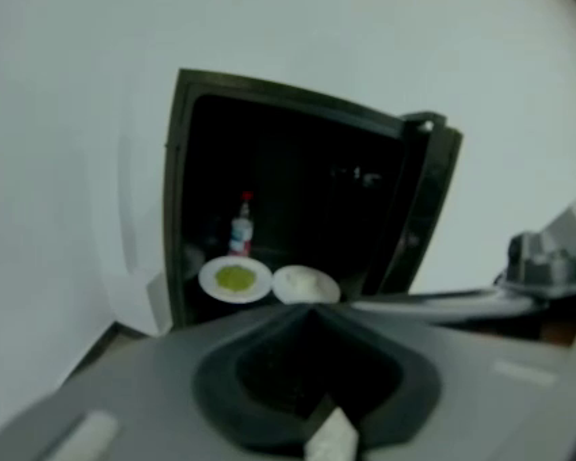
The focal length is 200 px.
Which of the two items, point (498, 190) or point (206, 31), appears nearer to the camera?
point (206, 31)

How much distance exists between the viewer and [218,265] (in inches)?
18.31

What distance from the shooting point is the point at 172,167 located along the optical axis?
26.7 cm

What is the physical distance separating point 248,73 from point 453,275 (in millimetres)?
1116

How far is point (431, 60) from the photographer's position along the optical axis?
43.0cm

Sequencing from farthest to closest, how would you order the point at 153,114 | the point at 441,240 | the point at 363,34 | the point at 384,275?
the point at 441,240, the point at 153,114, the point at 363,34, the point at 384,275

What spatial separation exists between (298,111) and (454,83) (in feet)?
2.224

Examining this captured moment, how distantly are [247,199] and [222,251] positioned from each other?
172 millimetres

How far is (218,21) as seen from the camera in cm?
42.4

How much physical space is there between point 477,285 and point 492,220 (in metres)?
0.351

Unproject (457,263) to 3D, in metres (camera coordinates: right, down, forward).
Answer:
(0.721, 0.166, 0.716)

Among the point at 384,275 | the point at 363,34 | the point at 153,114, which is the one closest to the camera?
the point at 384,275

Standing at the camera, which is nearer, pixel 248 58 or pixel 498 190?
pixel 248 58

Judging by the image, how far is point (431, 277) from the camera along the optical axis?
0.740 m

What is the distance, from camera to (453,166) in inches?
8.42

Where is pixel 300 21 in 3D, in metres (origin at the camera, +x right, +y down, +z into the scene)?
(0.020, -0.621, 0.424)

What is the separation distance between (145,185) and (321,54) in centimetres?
71.8

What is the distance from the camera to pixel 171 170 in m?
0.269

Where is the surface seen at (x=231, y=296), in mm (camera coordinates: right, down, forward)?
(-111, 129, 393)

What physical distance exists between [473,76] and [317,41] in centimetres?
58.3

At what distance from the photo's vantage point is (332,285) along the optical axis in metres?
0.471

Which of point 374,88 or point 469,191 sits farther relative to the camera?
point 469,191

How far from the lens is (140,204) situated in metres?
0.663
